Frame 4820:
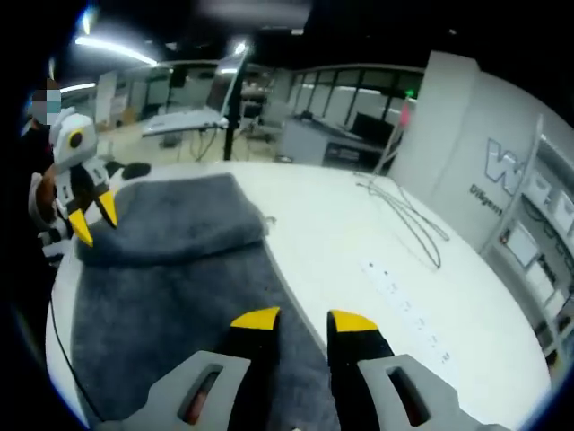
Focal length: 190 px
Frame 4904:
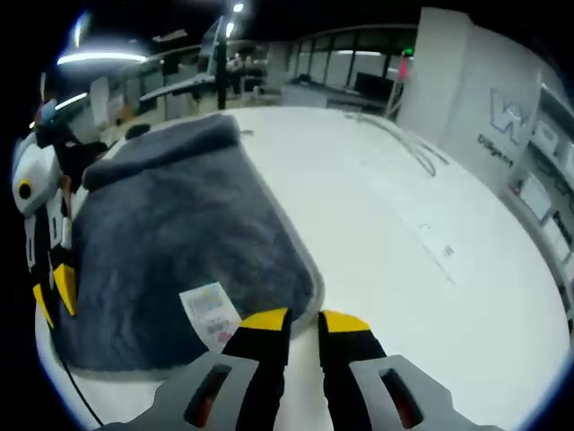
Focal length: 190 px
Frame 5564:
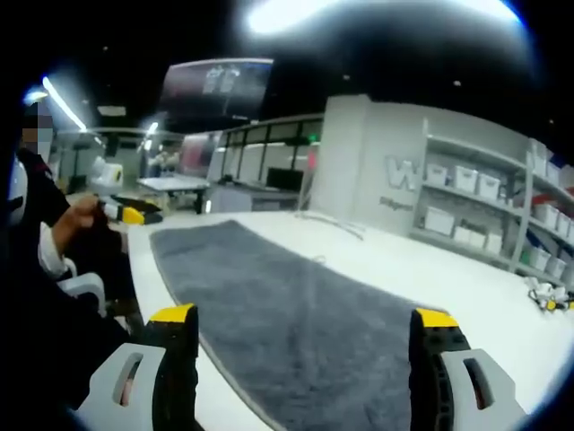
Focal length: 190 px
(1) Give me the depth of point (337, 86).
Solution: Approx. 256 cm
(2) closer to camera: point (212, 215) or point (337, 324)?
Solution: Point (337, 324)
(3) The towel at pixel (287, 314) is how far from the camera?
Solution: Approx. 27 cm
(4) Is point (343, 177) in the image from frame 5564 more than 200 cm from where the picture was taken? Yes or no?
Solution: Yes
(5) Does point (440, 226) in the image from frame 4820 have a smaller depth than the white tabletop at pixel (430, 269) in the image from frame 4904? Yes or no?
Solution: No
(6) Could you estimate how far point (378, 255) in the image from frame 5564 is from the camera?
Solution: Approx. 64 cm
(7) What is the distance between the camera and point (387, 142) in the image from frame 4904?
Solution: Approx. 47 cm
